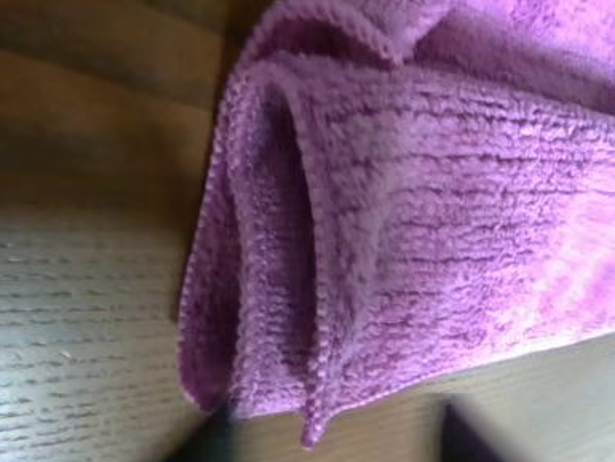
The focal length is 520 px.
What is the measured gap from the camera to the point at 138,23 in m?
0.10

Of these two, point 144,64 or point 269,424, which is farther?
point 269,424

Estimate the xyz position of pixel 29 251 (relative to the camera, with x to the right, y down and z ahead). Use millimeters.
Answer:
(-53, 4, 102)

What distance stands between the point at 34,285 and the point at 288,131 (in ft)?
0.19

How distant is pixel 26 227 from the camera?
0.10 meters

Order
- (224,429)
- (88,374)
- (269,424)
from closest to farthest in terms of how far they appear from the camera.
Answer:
(224,429)
(88,374)
(269,424)

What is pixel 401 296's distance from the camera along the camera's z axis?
0.369 ft

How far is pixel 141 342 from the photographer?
0.12 metres

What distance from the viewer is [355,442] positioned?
18.8 cm

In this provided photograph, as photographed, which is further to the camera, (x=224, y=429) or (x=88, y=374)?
(x=88, y=374)

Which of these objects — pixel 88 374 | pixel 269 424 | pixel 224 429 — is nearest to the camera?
pixel 224 429

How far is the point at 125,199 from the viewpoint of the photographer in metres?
0.11

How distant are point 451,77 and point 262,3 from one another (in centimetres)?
4.1

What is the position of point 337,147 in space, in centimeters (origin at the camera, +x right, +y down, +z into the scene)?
(0.5, -1.5, 9.2)

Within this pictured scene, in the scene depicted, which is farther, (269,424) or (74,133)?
(269,424)

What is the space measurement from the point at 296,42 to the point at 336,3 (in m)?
0.01

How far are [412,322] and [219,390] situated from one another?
0.05 meters

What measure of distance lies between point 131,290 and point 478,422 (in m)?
0.18

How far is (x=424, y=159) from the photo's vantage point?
10.4 cm

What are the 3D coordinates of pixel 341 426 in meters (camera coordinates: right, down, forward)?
(0.012, 0.068, 0.179)

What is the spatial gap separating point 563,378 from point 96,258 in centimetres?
25.0

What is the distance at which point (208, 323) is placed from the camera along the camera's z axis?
119 mm

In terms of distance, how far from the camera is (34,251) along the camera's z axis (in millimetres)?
102
